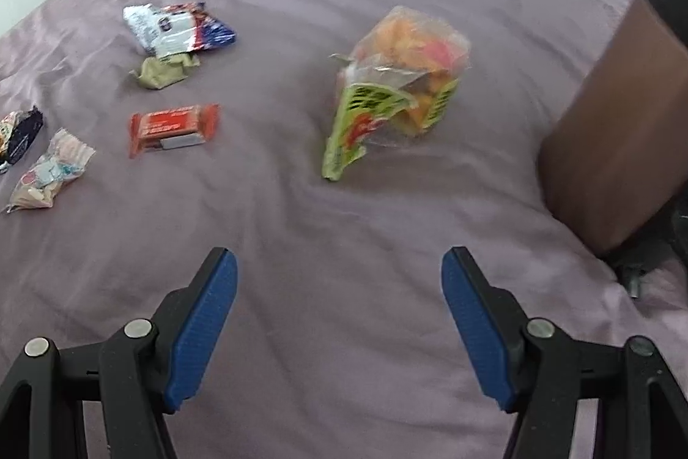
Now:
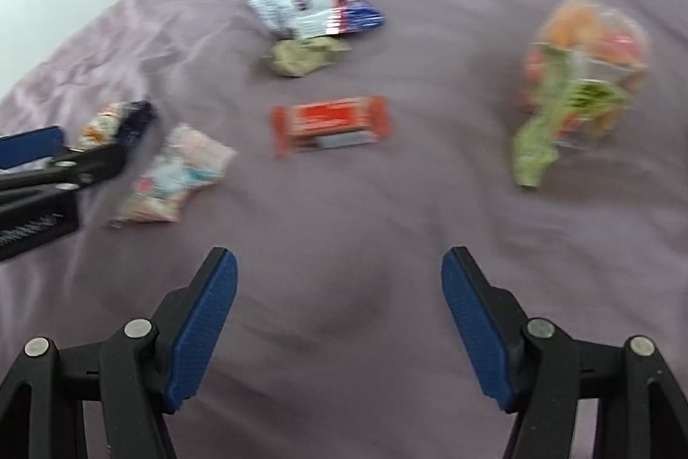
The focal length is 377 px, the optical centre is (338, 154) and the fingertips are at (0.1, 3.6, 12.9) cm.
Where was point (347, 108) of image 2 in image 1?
[185, 114]
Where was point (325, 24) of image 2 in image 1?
[183, 42]
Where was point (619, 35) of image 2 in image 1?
[430, 43]
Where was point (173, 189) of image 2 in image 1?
[50, 181]
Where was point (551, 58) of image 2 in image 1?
[344, 67]
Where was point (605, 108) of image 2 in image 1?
[396, 108]
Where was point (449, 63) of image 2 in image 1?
[283, 74]
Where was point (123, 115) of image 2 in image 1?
[16, 121]
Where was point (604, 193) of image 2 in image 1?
[409, 184]
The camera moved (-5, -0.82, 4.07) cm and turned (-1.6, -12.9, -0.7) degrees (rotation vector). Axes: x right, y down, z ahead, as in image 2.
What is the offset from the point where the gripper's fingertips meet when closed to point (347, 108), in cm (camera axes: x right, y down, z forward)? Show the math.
Match in image 1: (185, 114)
Lens distortion: too large to triangulate
Estimated depth ≈ 20.2 cm
Right of the camera = (x − centre x) × depth / focal length = (347 − 338) × 20.2 / 377 = 0.5 cm
Down from the camera = (y − centre y) × depth / focal length = (108 − 154) × 20.2 / 377 = -2.5 cm
From the fingertips = (right, down, depth) − fingertips = (0.5, -2.5, 20.2) − (0.1, 3.6, 12.9) = (0.4, -6.1, 7.3) cm
Would the fingertips close on that exact spot? no
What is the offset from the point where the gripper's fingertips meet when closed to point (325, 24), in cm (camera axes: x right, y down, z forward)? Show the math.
Match in image 1: (183, 42)
Lens distortion: too large to triangulate
Estimated depth ≈ 25.4 cm
Right of the camera ≈ -1.0 cm
Down from the camera ≈ -9.1 cm
From the fingertips = (right, down, depth) − fingertips = (-1.0, -9.1, 25.4) − (0.1, 3.6, 12.9) = (-1.1, -12.7, 12.5) cm
Would the fingertips close on that exact spot? no
